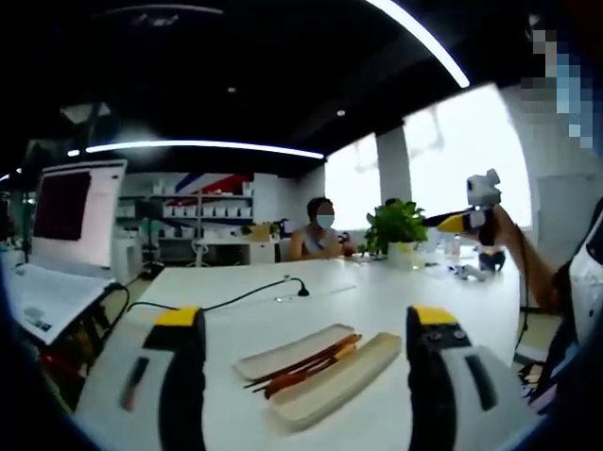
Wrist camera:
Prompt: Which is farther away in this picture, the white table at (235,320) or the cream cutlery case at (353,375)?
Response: The white table

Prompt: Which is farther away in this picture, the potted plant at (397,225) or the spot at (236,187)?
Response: The spot at (236,187)

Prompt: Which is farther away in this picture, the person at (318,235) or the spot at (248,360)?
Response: The person at (318,235)

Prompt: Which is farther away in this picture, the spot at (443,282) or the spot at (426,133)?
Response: The spot at (426,133)

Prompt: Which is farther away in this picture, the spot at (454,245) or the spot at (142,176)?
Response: The spot at (142,176)

